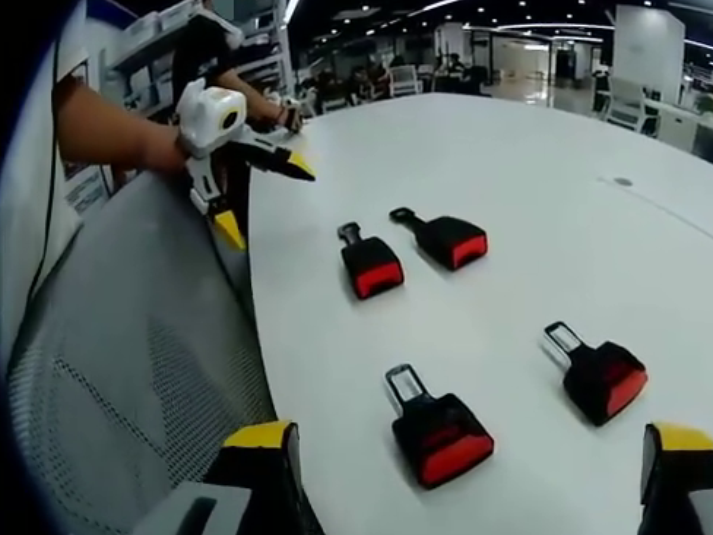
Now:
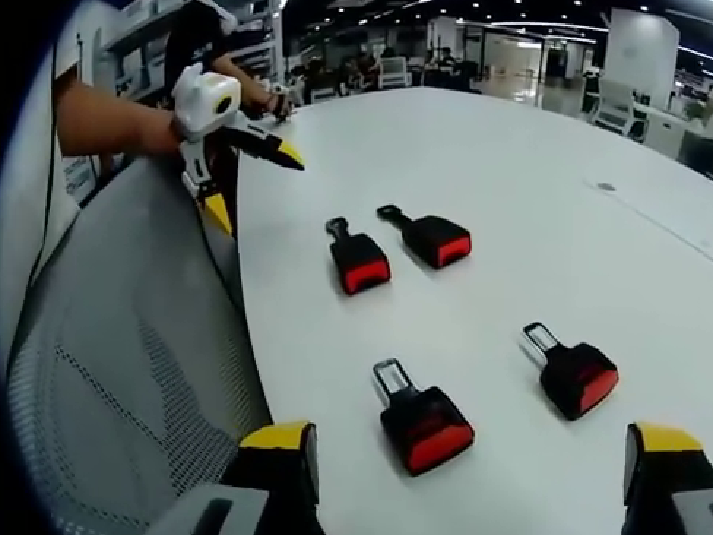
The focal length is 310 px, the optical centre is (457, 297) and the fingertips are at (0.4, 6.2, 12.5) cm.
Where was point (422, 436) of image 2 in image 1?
[438, 446]
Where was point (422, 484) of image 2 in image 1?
[439, 498]
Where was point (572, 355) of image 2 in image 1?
[597, 356]
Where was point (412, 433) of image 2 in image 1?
[427, 443]
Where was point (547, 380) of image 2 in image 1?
[571, 383]
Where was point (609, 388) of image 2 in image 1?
[638, 389]
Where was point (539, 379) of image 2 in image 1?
[563, 382]
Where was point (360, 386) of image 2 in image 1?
[372, 394]
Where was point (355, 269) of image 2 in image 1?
[367, 273]
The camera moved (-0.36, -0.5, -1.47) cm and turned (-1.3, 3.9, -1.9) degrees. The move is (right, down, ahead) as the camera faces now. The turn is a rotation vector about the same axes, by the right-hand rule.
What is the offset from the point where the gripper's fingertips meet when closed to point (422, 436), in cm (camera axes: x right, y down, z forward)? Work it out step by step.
In image 1: (438, 446)
Lens distortion: too large to triangulate
Depth by eye ≈ 17.9 cm
Right of the camera ≈ -2.1 cm
Down from the camera ≈ 8.6 cm
From the fingertips = (right, down, depth) - fingertips = (-2.1, 8.6, 17.9) - (0.4, 6.2, 12.5) = (-2.5, 2.4, 5.4) cm
Would the fingertips close on that exact spot? no
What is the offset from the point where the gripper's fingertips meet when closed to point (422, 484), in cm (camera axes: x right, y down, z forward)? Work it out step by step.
In image 1: (439, 498)
Lens distortion: noticeable, but triangulation still works here
Corrected for the turn = (439, 498) rotated by (1.3, -3.9, 1.9) degrees = (412, 488)
Shift in x = 412 - 422 = -10 px
Pixels from centre = 412 - 457 = -45 px
Depth = (focal length · move right - pixels from centre · move ahead) / shift = (310 · (-0.36) - (-45) · (-1.47)) / (-10) = (-111.6 - 66.15) / (-10) = -177.75 / (-10) = 17.8 cm
Right of the camera ≈ -2.3 cm
Down from the camera ≈ 12.4 cm
From the fingertips = (right, down, depth) - fingertips = (-2.3, 12.4, 17.8) - (0.4, 6.2, 12.5) = (-2.7, 6.2, 5.3) cm
Would the fingertips close on that exact spot? no
